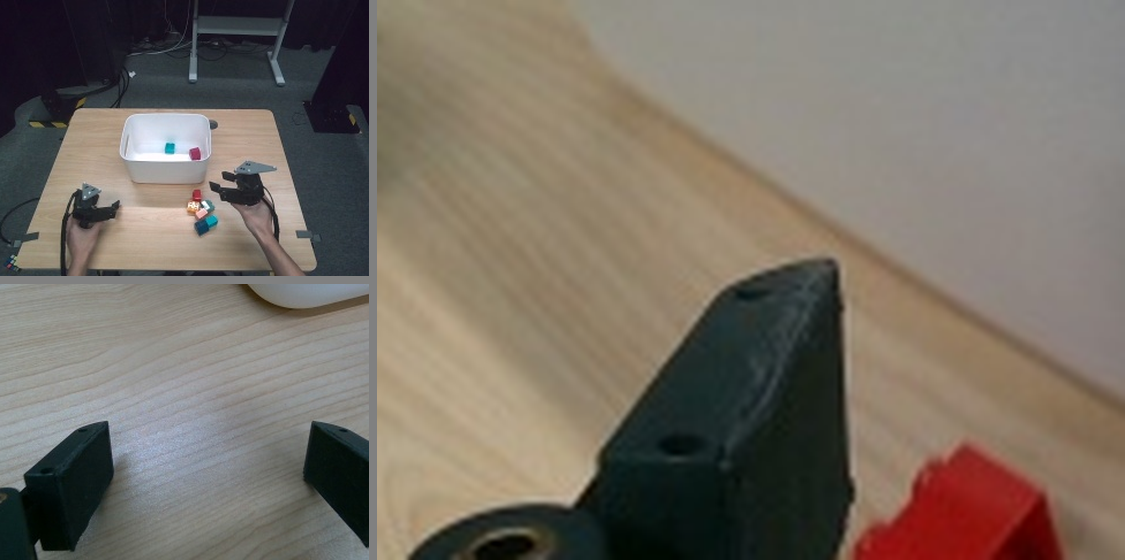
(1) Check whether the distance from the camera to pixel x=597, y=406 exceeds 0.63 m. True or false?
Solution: False.
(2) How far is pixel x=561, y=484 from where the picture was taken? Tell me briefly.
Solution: Pixel x=561, y=484 appears at a camera distance of 0.269 m.
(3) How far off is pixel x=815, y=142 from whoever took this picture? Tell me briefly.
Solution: By my estimate, pixel x=815, y=142 is 0.246 m from the camera.
